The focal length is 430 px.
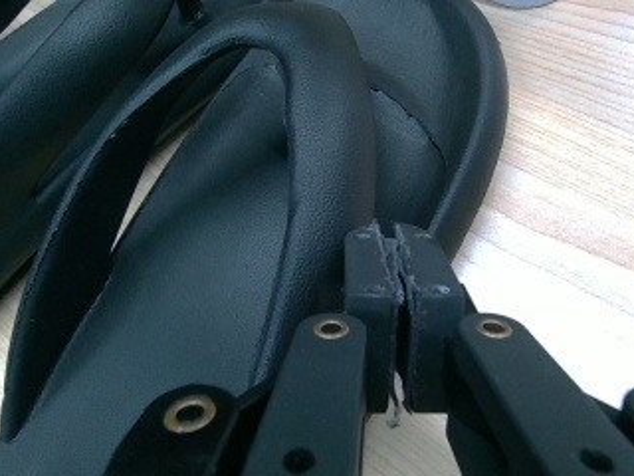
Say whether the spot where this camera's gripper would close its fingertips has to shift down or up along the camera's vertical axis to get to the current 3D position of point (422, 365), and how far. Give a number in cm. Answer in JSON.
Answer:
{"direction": "down", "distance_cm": 1.7}

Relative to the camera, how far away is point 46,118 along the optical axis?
0.519ft

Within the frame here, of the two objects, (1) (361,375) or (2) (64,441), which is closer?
(1) (361,375)

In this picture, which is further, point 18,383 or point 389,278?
point 18,383

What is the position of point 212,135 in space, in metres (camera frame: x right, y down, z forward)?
(-0.045, -0.045, 0.193)

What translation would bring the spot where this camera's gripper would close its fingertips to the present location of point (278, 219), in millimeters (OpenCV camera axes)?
(-33, -14, 59)

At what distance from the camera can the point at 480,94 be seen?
152mm

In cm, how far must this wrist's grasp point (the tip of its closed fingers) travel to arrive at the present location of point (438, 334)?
3.7

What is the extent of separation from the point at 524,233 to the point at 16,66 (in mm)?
225

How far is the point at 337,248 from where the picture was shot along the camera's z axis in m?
0.096

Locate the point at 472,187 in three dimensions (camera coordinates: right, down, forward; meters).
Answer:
(0.051, -0.017, 0.138)

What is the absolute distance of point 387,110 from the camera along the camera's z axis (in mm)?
172

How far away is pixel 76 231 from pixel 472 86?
0.158 m

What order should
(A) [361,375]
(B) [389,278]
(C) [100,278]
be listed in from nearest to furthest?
(A) [361,375] < (B) [389,278] < (C) [100,278]

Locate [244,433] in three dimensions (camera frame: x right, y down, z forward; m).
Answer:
(-0.010, 0.027, 0.059)

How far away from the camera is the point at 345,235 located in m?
0.099

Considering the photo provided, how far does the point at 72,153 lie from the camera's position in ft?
0.579

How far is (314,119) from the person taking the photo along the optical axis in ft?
0.333

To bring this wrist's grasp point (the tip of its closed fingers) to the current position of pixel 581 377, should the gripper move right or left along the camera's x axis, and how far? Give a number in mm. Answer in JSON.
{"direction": "right", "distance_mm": 61}

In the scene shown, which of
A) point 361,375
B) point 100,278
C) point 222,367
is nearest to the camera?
point 361,375

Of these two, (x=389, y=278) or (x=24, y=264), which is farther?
(x=24, y=264)

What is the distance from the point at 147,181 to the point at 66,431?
0.106m

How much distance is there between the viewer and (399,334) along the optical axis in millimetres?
83

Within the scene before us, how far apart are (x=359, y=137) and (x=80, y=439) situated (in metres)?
0.139

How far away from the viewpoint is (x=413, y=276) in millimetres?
82

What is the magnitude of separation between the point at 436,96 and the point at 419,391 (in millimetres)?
125

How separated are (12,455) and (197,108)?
154 millimetres
